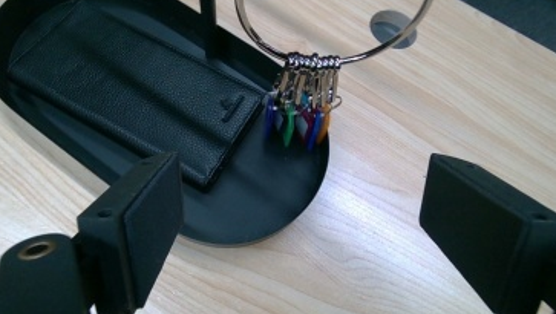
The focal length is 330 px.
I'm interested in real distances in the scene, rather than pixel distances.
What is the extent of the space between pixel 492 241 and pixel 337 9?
1.058 ft

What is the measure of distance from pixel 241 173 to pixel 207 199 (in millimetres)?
34

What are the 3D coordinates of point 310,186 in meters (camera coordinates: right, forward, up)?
(0.026, 0.272, -0.024)

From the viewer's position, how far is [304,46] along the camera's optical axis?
327 mm

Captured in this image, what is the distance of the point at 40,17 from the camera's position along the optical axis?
0.984 feet

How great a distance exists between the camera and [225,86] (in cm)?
28.0

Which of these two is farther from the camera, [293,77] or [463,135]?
[463,135]

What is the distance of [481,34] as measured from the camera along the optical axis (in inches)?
14.03

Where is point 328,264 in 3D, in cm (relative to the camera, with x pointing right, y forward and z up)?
(3.9, 25.4, -8.2)

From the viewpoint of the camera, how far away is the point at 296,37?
330 mm

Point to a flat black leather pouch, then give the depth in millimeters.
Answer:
(127,75), 273 millimeters

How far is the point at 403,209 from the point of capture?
277mm

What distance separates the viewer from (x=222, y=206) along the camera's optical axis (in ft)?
0.851

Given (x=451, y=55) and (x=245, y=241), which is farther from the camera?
(x=451, y=55)

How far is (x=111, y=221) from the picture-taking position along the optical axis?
65 millimetres

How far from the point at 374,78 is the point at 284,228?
0.557 ft

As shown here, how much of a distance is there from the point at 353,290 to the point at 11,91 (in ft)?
1.038

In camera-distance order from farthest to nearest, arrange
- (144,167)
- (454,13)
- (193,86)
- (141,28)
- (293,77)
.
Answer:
(454,13), (141,28), (193,86), (293,77), (144,167)
